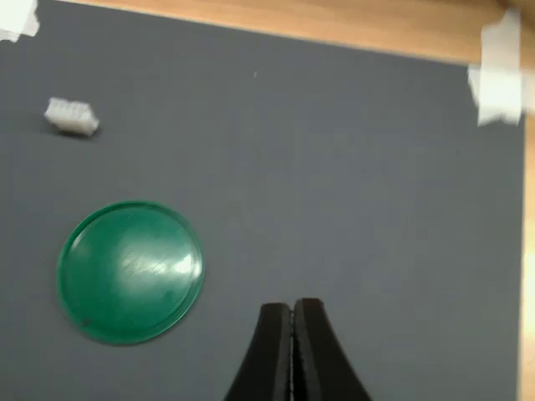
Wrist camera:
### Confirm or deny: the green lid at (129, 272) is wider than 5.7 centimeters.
Yes.

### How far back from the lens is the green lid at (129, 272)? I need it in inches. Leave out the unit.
12.7

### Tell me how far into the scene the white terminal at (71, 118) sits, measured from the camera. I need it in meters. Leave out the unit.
0.333

